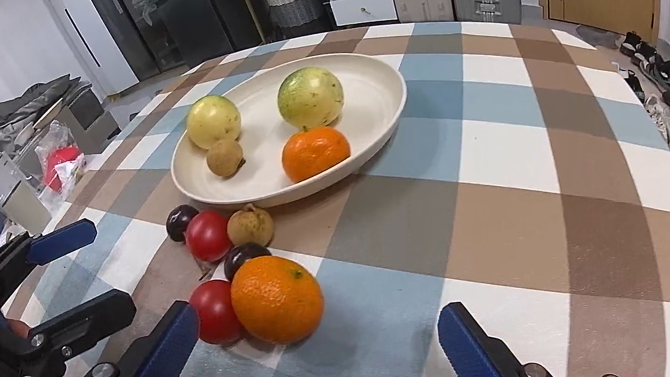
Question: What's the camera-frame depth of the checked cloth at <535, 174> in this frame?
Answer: Approximately 159 millimetres.

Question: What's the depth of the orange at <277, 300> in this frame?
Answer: Approximately 121 millimetres.

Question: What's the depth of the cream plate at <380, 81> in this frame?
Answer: Approximately 245 millimetres.

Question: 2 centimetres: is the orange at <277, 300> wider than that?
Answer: Yes.

